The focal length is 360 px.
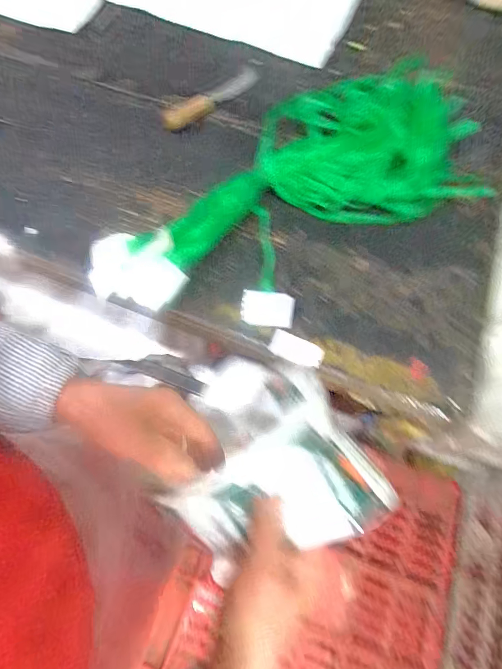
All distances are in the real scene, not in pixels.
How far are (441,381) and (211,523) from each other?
337 millimetres

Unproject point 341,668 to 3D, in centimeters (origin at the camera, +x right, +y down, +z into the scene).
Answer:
(13.0, 47.7, 51.2)

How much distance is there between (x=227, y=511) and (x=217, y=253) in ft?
1.122

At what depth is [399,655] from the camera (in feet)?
1.670

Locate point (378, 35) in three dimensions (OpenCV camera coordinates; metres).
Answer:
(0.269, -0.629, 0.755)

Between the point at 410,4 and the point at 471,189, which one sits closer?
the point at 471,189

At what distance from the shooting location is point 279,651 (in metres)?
0.534

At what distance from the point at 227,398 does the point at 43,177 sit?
0.463 m

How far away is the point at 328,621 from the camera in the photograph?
1.787 ft

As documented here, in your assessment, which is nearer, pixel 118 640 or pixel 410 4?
pixel 118 640

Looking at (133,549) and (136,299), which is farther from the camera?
(133,549)

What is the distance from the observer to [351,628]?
0.535 metres

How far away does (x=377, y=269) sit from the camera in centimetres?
52.3

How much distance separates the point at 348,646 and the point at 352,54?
1.035m

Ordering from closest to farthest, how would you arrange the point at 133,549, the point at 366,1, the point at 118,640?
the point at 118,640, the point at 133,549, the point at 366,1

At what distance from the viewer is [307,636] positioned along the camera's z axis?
54.0 centimetres

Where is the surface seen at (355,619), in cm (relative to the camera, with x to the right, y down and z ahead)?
(15.7, 42.9, 54.0)

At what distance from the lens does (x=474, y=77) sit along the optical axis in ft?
2.490

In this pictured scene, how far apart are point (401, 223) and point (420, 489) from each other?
0.428 meters

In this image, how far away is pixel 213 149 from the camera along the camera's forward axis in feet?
2.065

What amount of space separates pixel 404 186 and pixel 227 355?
36.7 centimetres

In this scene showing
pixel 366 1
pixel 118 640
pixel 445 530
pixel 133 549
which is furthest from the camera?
pixel 366 1

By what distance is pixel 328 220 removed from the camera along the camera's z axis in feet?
1.756
